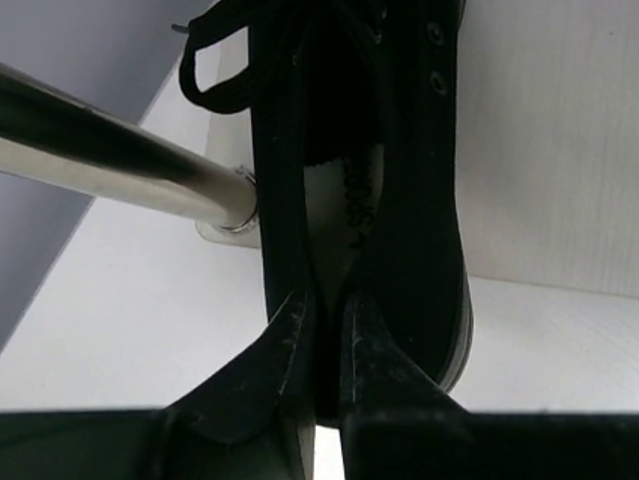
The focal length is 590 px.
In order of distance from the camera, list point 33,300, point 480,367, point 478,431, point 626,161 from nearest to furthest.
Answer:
point 478,431, point 626,161, point 480,367, point 33,300

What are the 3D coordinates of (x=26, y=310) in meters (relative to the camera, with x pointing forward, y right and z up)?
(0.383, -0.185, -0.045)

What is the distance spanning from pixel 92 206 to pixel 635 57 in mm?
309

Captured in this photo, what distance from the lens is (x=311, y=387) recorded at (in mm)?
105

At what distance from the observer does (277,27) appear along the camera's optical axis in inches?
6.28

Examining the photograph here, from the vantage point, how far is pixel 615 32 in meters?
0.224

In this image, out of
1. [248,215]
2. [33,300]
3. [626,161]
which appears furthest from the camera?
[33,300]

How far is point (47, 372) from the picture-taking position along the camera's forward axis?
0.371 m

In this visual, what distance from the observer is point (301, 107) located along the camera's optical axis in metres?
0.152

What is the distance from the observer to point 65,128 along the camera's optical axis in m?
0.156

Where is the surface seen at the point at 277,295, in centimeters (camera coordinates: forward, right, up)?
(14.9, -1.0, -1.4)

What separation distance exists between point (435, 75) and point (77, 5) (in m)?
0.253

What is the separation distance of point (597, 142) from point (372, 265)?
13.5 cm

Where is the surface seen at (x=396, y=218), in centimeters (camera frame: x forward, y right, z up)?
(14.1, 1.9, 0.5)

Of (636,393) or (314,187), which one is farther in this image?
(636,393)

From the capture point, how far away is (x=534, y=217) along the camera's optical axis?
22.8 centimetres

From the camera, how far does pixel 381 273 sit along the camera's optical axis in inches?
5.48

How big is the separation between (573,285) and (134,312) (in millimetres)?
249

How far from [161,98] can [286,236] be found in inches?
9.79

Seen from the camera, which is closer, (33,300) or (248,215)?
(248,215)

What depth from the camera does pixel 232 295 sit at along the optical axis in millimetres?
337

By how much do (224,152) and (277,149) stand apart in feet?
0.435

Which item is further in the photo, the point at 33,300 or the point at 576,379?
the point at 33,300
